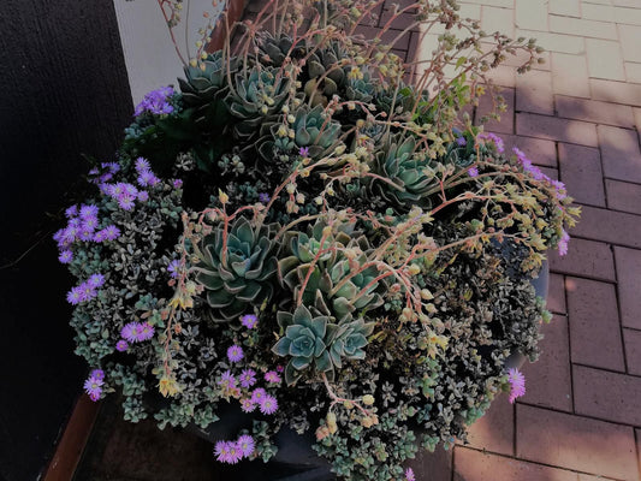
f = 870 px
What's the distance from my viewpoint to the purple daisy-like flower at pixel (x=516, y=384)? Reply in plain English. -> That's 46.4 inches.
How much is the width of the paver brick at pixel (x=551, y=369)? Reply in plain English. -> 3.6 inches
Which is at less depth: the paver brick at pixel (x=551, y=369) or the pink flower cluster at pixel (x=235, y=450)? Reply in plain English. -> The pink flower cluster is nearer.
